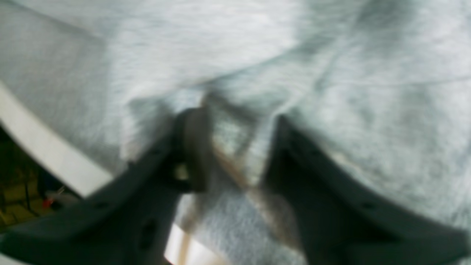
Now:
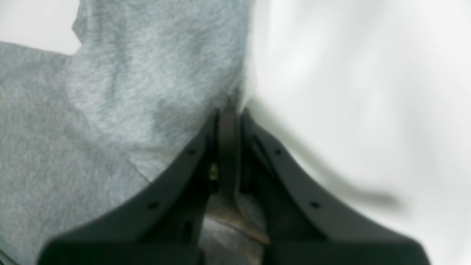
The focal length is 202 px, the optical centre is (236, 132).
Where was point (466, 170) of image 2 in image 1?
out of view
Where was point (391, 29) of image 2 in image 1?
out of view
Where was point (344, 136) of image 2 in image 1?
out of view
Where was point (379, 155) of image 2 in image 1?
out of view
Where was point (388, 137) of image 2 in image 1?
out of view
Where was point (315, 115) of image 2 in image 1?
out of view
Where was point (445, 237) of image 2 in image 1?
out of view
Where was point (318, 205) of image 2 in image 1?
on the gripper
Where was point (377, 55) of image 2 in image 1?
out of view
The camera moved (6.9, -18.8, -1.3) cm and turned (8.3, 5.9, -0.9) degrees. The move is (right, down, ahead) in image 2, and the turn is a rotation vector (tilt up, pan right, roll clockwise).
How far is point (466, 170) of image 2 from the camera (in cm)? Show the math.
Match in image 1: out of view, so can't triangulate
Estimated depth ≈ 8.7 cm
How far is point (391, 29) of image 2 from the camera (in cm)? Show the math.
Match in image 1: out of view, so can't triangulate
Estimated depth ≈ 10.0 cm
